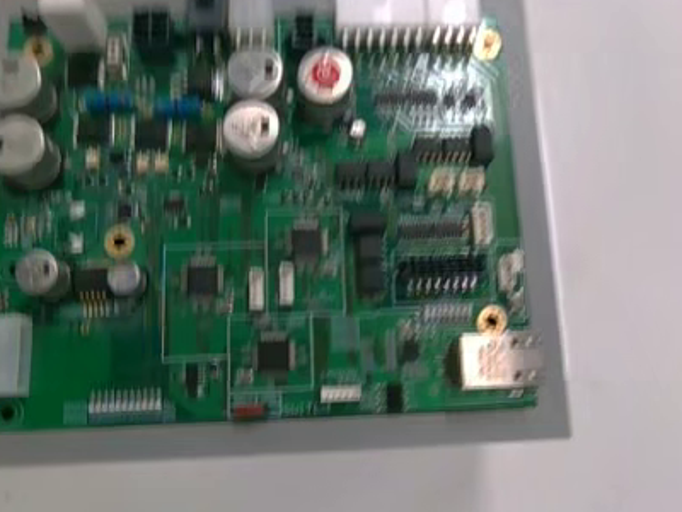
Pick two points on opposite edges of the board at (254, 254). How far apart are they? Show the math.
Physical size ≈ 12.6 cm
Opposite edges: (247, 39), (260, 418)
Size in the image = √((260 − 247)² + (418 − 39)²) = 379 px
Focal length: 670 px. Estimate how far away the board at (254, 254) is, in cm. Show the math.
Distance from the camera = focal length × physical size ÷ size in the image = 670 × 12.6 ÷ 379 = 22.3 cm
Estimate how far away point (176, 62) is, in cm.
23.0
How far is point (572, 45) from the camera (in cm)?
40.8
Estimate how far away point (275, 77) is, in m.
0.22
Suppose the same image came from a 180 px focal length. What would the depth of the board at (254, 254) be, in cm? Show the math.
Distance from the camera = focal length × physical size ÷ size in the image = 180 × 12.6 ÷ 379 = 6.0 cm
